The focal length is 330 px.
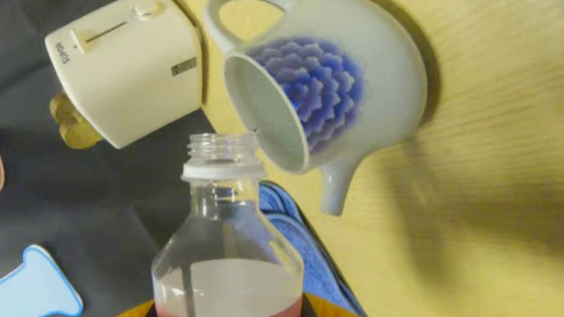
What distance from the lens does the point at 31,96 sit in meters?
0.365

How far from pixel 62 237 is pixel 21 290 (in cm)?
16.2

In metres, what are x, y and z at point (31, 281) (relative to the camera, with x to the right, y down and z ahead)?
(-0.441, 0.259, 0.403)

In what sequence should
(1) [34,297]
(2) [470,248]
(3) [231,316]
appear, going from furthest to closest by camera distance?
(1) [34,297] → (2) [470,248] → (3) [231,316]

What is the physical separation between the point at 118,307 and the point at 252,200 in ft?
1.661

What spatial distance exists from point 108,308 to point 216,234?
0.508 m

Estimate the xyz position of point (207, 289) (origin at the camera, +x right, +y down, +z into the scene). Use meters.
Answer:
(-0.024, 0.051, 0.099)

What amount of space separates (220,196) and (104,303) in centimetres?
51.2

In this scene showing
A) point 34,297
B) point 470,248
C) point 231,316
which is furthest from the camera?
point 34,297

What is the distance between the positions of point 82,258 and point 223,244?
494mm

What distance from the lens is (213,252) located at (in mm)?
104

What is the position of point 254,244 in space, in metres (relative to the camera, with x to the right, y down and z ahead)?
(-0.009, 0.035, 0.109)

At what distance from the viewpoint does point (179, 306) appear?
99 mm

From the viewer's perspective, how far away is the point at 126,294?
1.492 feet

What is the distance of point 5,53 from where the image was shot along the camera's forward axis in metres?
0.320

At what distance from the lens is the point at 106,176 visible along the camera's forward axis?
48.4cm

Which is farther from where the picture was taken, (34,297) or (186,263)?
(34,297)

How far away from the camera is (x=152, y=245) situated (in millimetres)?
487

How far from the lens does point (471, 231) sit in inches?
6.42

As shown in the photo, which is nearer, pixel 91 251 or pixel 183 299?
pixel 183 299

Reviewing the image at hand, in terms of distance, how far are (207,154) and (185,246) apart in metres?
0.040

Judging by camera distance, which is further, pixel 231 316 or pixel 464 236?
pixel 464 236

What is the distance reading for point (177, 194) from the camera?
1.699 feet
